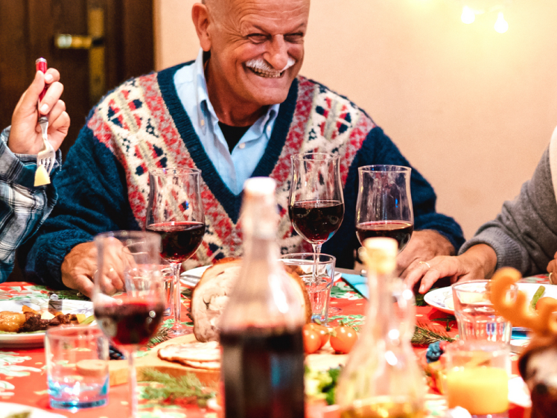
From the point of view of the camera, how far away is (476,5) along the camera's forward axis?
11.4ft

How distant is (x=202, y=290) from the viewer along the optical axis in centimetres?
140

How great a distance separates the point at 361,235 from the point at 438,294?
0.64ft

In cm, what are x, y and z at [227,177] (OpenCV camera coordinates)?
(-13, -8, 256)

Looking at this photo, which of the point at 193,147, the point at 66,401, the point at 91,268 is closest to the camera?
the point at 66,401

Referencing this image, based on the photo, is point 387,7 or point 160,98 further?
point 387,7

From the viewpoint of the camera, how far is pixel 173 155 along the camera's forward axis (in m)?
2.54

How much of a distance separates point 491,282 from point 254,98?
1544 mm

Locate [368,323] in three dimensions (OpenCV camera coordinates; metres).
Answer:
(0.08, 0.11, 0.91)

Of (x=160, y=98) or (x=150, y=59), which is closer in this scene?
(x=160, y=98)

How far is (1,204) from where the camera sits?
5.68ft

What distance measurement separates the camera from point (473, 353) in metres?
1.03

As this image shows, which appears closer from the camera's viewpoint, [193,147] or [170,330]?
[170,330]

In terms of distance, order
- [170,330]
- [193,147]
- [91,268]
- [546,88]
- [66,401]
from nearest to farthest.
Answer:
[66,401], [170,330], [91,268], [193,147], [546,88]

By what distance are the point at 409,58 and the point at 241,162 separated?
127cm

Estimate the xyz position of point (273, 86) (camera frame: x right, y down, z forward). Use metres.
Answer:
(-0.01, -0.31, 2.53)

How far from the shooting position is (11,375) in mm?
1327

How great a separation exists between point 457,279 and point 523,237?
1.21ft

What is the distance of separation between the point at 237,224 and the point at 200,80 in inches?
15.9

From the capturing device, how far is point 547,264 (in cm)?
223

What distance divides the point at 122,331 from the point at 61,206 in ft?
4.41

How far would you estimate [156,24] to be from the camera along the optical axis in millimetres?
3995

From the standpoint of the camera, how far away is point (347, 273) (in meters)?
2.05
